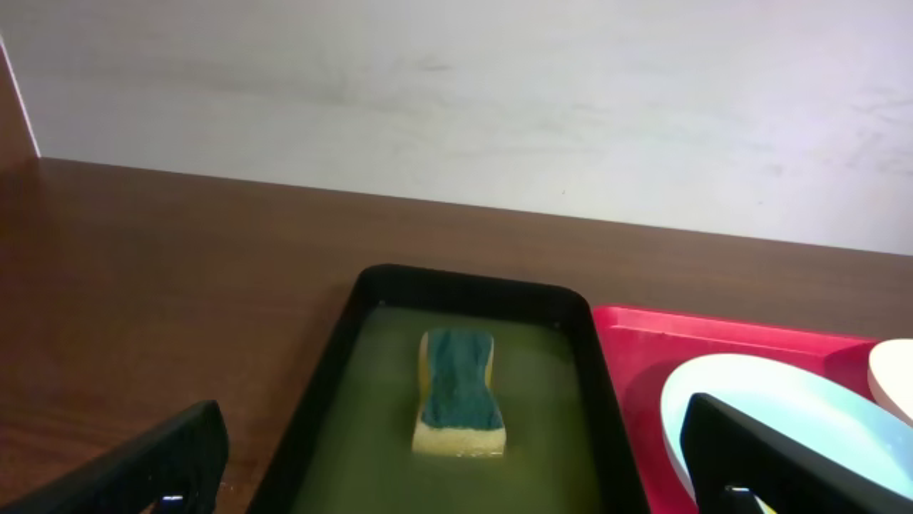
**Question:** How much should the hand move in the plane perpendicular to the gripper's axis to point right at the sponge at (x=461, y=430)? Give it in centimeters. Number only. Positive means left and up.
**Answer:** -0.2, -13.9

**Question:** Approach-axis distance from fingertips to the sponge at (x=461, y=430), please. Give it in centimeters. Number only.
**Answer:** 13.0

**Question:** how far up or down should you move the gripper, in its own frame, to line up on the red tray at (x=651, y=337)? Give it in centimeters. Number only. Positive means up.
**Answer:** -17.0

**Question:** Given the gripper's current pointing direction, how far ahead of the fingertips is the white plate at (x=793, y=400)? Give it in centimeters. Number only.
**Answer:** 19.8

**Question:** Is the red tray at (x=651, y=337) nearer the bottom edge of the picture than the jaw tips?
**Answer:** no

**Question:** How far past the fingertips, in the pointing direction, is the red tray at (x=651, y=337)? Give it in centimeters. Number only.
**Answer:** 26.6

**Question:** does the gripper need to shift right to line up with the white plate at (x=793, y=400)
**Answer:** yes

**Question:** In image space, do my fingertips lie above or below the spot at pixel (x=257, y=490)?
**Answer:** above

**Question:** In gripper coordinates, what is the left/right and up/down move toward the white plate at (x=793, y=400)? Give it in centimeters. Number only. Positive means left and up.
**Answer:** -25.8, -18.0

